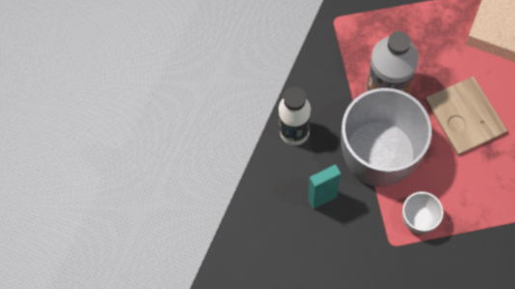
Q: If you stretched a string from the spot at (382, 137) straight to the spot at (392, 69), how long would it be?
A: 0.128 meters
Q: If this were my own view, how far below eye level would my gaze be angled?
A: 69°
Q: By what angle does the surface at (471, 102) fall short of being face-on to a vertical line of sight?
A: 0°
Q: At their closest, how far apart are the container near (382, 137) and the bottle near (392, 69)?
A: 0.011 meters
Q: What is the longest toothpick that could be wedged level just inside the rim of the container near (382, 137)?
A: 0.113 meters
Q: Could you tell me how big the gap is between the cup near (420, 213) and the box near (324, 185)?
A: 0.092 meters
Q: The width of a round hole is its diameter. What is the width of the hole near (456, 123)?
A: 0.027 meters
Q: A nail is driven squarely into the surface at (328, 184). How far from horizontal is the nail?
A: 1°
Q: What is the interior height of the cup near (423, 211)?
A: 0.038 meters
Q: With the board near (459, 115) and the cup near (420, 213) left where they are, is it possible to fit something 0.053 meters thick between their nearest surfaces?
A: yes
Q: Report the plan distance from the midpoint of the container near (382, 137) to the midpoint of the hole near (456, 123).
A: 0.121 meters
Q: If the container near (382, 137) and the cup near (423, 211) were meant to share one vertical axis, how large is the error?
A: 0.111 meters
